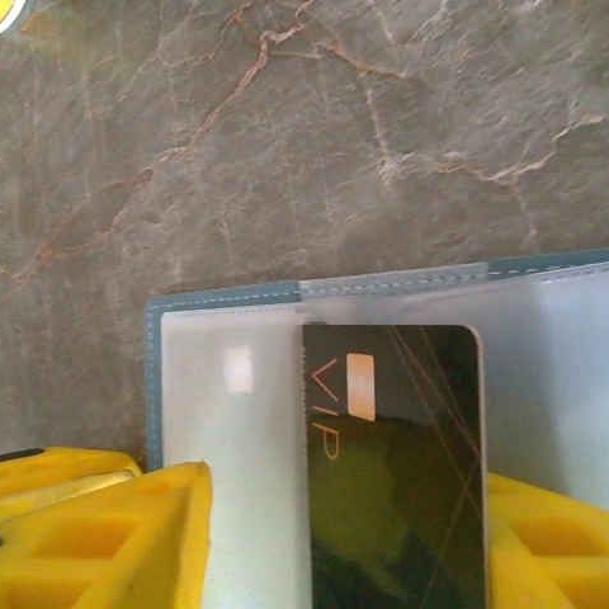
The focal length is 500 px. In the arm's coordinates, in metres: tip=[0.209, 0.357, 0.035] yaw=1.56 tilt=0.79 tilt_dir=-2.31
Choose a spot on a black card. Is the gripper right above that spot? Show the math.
Black card: at (392, 432)
Where the gripper would land: (322, 486)
Error right in the image: about 0.021 m
Error up in the image: about 0.014 m
Image right, in the arm's axes = (cos(yaw), sin(yaw)) = (cos(1.56), sin(1.56)) = (0.011, 1.000)
Image up, in the arm's axes = (-sin(yaw), cos(yaw)) = (-1.000, 0.011)
Move = error right * image right + error up * image up = 0.021 * (0.011, 1.000) + 0.014 * (-1.000, 0.011) = (-0.014, 0.021) m
Goal = tip + move = (0.209, 0.357) + (-0.014, 0.021) = (0.195, 0.378) m
Distance to move = sqrt((-0.014)^2 + 0.021^2) = 0.025 m
Lined up (within 0.02 m)? 0.025 >= 0.02, so no
